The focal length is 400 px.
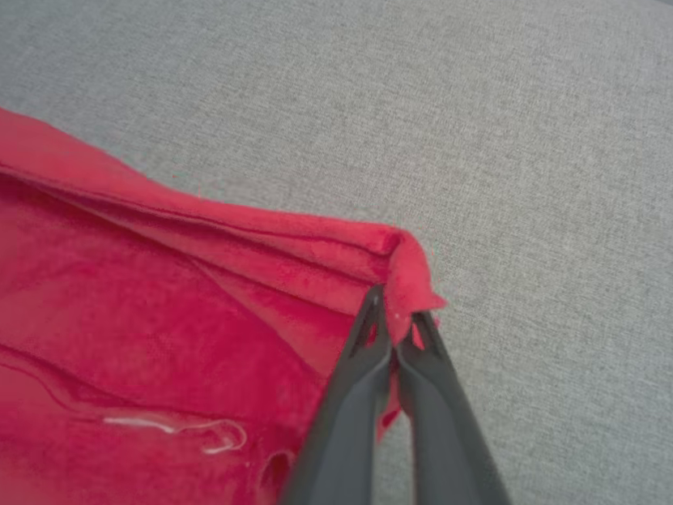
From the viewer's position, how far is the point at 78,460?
15.3cm

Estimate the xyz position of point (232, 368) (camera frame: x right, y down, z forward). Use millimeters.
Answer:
(-40, 46, 160)

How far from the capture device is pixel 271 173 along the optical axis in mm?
193

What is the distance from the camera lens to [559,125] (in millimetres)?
197

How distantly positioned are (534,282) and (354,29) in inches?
6.77

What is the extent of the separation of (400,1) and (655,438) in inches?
10.37

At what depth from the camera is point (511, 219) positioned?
17.7cm

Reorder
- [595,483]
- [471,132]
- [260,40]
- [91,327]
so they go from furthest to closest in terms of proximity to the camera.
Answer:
[260,40]
[471,132]
[91,327]
[595,483]

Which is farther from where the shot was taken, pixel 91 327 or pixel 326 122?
pixel 326 122

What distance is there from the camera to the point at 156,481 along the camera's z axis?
14.8 centimetres

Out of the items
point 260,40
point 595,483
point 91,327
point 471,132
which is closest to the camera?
point 595,483

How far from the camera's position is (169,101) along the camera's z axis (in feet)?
0.696

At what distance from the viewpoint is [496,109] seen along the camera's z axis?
201mm

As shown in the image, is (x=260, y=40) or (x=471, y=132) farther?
(x=260, y=40)

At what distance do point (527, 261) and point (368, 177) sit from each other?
3.24 inches

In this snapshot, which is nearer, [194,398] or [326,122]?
[194,398]

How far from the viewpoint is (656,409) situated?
0.146 metres

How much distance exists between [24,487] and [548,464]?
19.6cm

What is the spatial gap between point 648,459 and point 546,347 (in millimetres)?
58

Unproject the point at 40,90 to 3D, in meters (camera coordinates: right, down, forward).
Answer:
(-0.156, -0.086, 0.221)

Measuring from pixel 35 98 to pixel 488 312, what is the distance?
0.828 feet

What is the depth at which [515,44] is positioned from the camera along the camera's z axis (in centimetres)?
22.1

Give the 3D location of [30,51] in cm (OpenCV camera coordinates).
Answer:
(-17.0, -11.2, 23.3)
